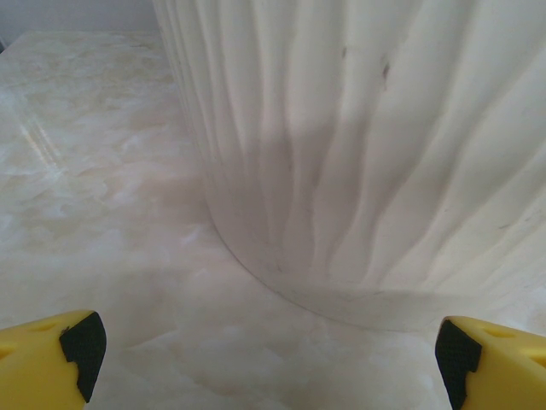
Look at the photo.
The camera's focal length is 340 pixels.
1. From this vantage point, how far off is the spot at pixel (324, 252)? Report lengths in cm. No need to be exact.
That's 13 centimetres.
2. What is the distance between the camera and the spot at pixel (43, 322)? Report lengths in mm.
That's 82 millimetres.
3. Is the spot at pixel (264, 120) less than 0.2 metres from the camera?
yes
